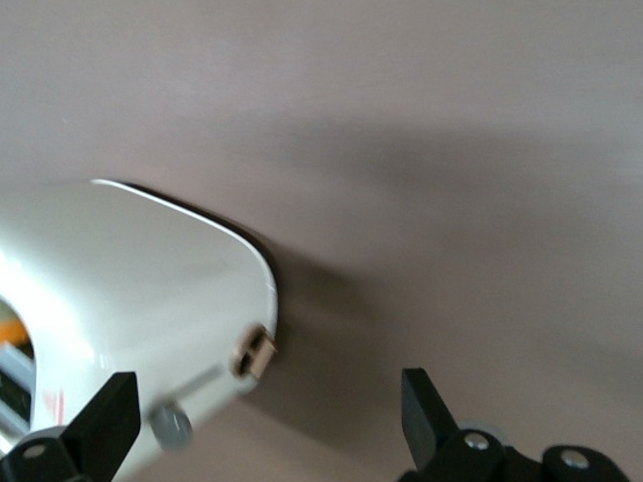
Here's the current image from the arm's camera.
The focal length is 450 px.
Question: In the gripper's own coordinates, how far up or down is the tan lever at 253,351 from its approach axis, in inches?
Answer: In the end effector's frame, the vertical correction needed to align with the tan lever at 253,351 is 2.4 in down.

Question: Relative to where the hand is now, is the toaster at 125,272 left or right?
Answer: Left for the toaster at 125,272.

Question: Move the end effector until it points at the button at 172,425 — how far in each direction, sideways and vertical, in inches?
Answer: Slide 2.3 in to the left and 2.5 in down.

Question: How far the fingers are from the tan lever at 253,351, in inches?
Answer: It measures 6.5 in.

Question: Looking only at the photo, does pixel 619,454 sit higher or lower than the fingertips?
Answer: Pixel 619,454 is lower in the photo.

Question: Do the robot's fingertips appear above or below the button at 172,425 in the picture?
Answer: In the picture, the robot's fingertips are above the button at 172,425.

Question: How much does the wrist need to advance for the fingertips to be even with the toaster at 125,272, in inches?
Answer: 3.9 in.

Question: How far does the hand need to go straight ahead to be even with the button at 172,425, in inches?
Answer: Around 2.6 in forward.

